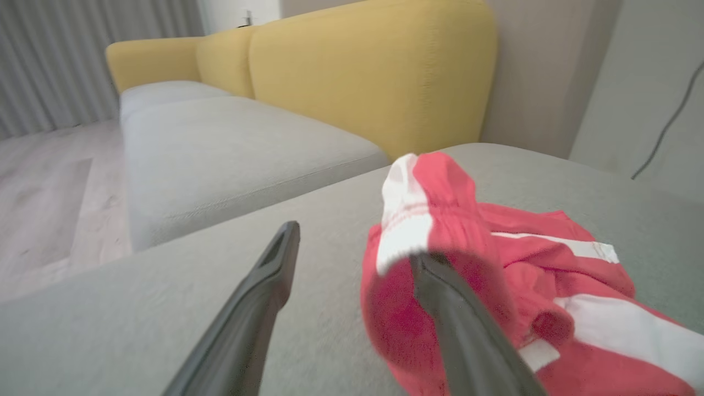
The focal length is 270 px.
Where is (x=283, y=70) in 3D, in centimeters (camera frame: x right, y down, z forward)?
(-28.1, -57.2, 108.9)

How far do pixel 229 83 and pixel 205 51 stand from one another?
524mm

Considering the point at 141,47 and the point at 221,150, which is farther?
the point at 141,47

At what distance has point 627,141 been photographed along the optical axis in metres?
0.766

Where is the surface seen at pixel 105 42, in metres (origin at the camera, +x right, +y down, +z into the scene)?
(-2.380, -1.625, 2.438)

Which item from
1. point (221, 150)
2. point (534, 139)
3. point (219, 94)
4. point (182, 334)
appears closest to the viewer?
point (182, 334)

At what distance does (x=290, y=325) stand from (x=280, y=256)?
13.4 cm

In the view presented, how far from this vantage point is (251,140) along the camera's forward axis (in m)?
0.640

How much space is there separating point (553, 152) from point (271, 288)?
2.923ft

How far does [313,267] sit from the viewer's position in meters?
0.246

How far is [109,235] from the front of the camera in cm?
96.6

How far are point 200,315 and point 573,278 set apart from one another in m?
0.278

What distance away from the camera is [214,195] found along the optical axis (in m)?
0.466

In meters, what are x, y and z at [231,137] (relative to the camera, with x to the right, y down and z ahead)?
(-0.301, -0.182, 0.664)

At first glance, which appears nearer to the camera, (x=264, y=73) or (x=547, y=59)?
(x=547, y=59)

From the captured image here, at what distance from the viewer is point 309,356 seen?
176 millimetres

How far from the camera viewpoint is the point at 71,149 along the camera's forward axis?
187.5 cm

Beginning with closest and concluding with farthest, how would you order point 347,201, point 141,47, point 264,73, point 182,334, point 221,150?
point 182,334 → point 347,201 → point 221,150 → point 264,73 → point 141,47

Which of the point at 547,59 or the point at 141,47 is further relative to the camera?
the point at 141,47

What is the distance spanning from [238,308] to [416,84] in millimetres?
664

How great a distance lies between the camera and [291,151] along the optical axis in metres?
0.597

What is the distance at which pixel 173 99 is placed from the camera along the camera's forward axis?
1281 millimetres

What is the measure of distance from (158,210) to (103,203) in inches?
42.44
